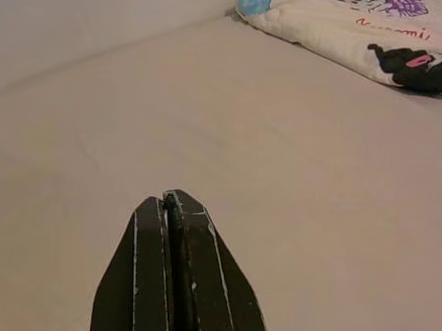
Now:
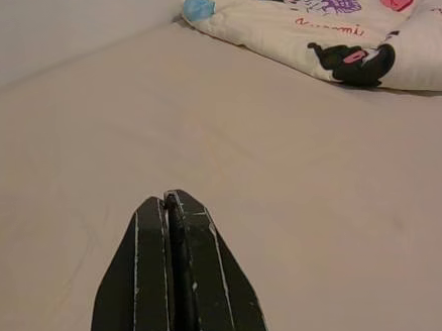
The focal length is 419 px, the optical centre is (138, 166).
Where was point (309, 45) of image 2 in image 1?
[369, 47]
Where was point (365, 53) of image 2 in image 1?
[431, 58]
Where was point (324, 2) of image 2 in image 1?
[387, 4]
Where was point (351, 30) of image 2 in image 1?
[416, 34]
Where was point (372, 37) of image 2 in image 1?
[439, 42]
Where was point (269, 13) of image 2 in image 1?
[328, 12]
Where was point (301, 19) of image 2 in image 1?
[362, 20]
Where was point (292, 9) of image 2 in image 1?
[352, 9]
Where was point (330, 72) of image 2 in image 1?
[390, 75]
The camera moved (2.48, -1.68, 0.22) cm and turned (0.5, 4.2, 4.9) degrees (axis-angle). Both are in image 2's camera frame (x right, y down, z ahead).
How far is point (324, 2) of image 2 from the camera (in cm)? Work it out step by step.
In image 1: (387, 4)
Lens distortion: small
With the camera's turn undone = (387, 4) rotated by (-0.5, -4.2, -4.9) degrees = (333, -4)
Parallax in x = 333 − 324 = 9 px, too small to triangulate
Estimated depth ≈ 107.1 cm
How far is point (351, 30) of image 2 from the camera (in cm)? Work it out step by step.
In image 1: (416, 34)
Lens distortion: small
With the camera's turn undone = (416, 34) rotated by (-0.5, -4.2, -4.9) degrees = (362, 23)
Parallax in x = 362 − 351 = 11 px
Pixels from centre = 362 − 138 = 224 px
Depth = (focal length × move right − pixels from centre × move ahead) / parallax = (419 × 2.48 − 224 × 0.22) / 11 = (1039.12 − 49.28) / 11 = 989.84 / 11 = 90.0 cm
